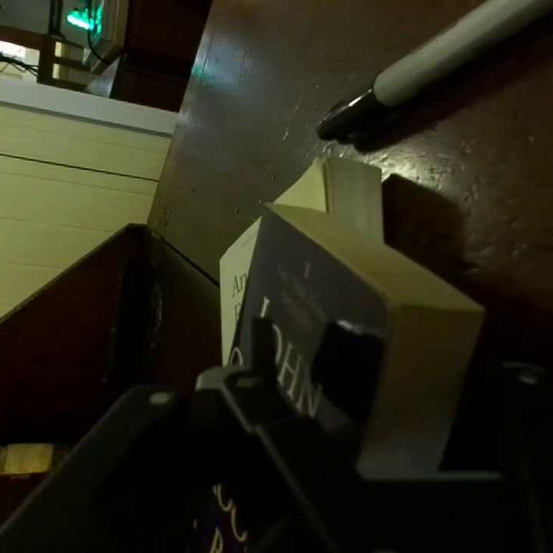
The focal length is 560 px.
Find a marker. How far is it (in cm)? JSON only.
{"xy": [482, 24], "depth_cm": 18.9}
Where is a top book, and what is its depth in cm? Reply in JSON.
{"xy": [339, 187], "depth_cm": 23.4}
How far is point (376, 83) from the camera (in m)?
0.24
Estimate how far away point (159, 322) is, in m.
0.58
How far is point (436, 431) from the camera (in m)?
0.13
